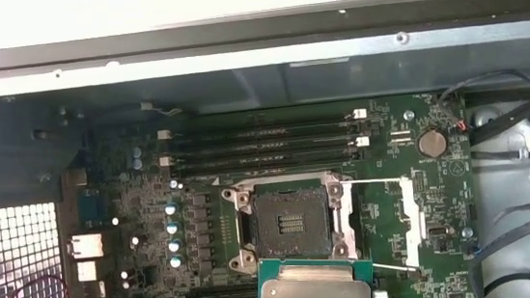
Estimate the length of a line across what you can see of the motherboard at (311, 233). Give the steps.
True span ≈ 30.3 cm
Edges: (74, 249), (475, 223)
Span in pixels = sqrt((475 - 74)^2 + (249 - 223)^2) = 402 px
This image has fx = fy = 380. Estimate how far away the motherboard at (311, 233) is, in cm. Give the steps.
Depth = focal length * true span / span in pixels = 380 * 30.3 / 402 = 28.6 cm
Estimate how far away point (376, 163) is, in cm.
29.9
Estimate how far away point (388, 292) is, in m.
0.298
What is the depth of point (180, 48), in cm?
15.2
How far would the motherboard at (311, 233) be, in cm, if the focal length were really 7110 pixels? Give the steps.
Depth = focal length * true span / span in pixels = 7110 * 30.3 / 402 = 535.9 cm
